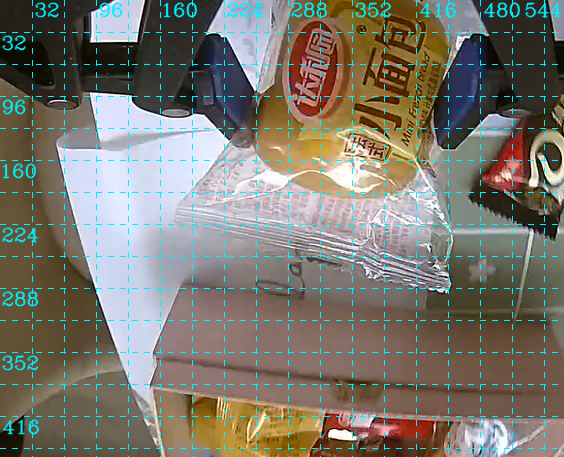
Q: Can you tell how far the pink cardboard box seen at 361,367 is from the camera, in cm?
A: 22.3cm
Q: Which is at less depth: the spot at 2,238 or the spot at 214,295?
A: the spot at 214,295
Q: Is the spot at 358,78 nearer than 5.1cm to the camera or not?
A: nope
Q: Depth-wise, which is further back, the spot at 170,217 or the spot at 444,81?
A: the spot at 170,217
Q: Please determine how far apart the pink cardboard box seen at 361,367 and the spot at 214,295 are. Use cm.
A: 8.2cm
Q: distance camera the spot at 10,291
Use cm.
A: 57.9cm
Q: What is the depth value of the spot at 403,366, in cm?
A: 22.4cm
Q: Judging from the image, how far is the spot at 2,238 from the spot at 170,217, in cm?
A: 44.3cm
